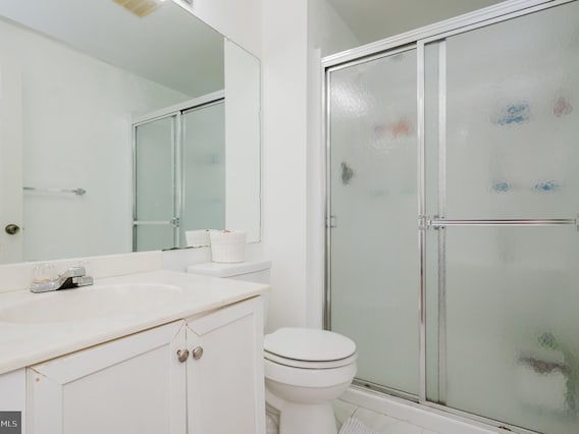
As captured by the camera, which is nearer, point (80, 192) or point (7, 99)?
point (7, 99)

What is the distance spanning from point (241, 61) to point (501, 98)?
1.34 m

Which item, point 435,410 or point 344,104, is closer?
point 435,410

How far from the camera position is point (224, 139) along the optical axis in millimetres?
1802

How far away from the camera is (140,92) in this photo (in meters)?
1.32

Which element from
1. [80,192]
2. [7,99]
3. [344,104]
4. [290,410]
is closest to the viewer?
[7,99]

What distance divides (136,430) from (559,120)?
5.90ft

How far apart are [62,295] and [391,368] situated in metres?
1.56

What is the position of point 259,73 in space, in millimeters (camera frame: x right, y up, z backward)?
(-191, 895, -1998)

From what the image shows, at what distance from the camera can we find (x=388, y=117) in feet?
5.70

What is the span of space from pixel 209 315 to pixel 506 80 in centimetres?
156

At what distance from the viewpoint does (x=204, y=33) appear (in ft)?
5.39

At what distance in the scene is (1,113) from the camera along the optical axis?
944 mm

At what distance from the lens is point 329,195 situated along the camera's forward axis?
1921mm

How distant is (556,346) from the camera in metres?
1.37

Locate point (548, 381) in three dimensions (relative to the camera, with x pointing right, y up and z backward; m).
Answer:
(1.08, -0.69, -1.38)

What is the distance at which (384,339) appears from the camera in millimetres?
1755

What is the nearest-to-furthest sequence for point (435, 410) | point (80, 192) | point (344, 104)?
point (80, 192)
point (435, 410)
point (344, 104)

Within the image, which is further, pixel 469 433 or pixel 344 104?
pixel 344 104

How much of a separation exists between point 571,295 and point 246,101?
5.98ft

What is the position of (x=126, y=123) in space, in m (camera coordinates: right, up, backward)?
(-0.66, 0.38, -1.27)

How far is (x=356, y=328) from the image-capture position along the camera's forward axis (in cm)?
184

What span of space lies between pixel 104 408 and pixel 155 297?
46cm
